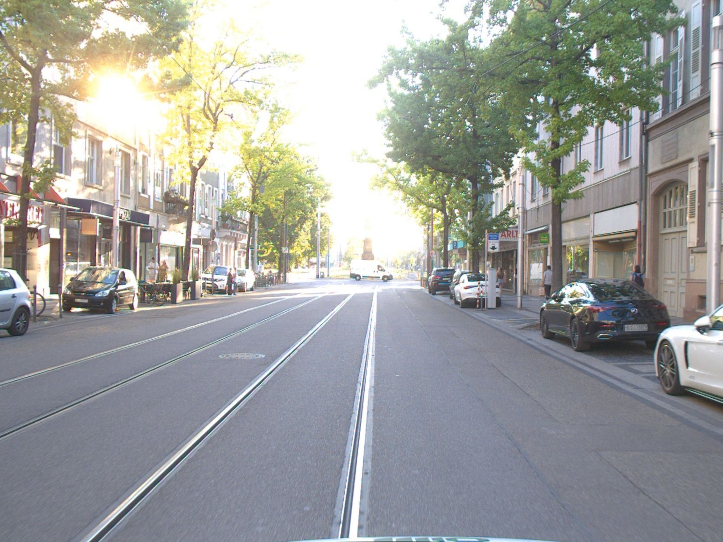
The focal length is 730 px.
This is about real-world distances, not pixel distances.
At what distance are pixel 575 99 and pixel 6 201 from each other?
20.6 m

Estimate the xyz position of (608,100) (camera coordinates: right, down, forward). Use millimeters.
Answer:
(7159, -4701, 20822)

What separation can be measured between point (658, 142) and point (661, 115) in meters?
0.81

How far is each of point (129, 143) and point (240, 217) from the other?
26.5 meters

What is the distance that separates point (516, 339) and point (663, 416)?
29.6ft

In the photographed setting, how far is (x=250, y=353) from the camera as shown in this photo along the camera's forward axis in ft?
42.8

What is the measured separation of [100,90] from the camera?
20061 mm

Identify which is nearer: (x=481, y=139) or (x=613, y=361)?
(x=613, y=361)

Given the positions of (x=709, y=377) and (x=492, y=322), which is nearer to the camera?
(x=709, y=377)

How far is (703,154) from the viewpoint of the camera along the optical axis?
20.5 m

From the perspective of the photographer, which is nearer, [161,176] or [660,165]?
[660,165]

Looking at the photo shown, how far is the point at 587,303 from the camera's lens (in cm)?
1461

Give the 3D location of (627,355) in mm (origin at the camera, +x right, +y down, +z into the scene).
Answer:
(5163, 1566, 13976)

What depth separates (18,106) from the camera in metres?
21.8

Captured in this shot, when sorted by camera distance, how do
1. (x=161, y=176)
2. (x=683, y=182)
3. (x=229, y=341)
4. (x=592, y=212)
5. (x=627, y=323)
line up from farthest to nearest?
(x=161, y=176) > (x=592, y=212) > (x=683, y=182) > (x=229, y=341) > (x=627, y=323)

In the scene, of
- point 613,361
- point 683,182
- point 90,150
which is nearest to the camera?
point 613,361

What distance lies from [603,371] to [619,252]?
20.6 meters

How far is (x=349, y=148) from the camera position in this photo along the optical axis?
175ft

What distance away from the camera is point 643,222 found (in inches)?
986

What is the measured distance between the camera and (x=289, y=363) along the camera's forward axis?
38.7 ft

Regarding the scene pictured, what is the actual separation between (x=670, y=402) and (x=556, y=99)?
39.7ft

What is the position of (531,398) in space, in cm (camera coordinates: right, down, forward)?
(212, 152, 904)

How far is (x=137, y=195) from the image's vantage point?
42.0 m
